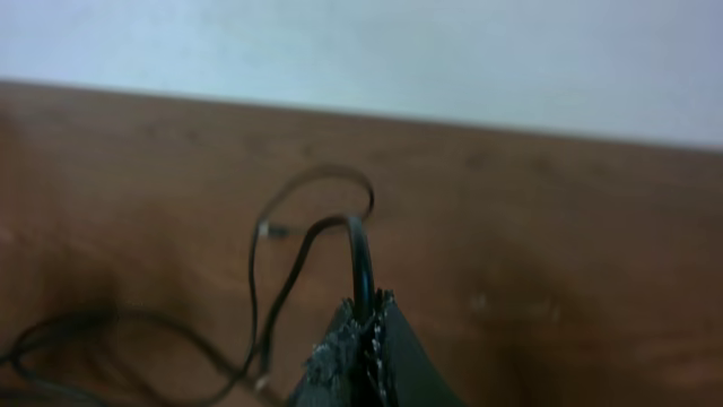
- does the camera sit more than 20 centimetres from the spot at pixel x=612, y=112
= Yes
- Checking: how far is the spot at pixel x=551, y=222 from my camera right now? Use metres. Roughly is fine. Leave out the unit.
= 0.43
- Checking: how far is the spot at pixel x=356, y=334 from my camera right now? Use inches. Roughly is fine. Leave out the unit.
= 3
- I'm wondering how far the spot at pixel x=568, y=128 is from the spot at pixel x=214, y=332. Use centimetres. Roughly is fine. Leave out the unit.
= 54
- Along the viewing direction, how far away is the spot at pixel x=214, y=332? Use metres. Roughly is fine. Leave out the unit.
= 0.36
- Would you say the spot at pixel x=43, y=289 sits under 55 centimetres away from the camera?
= Yes
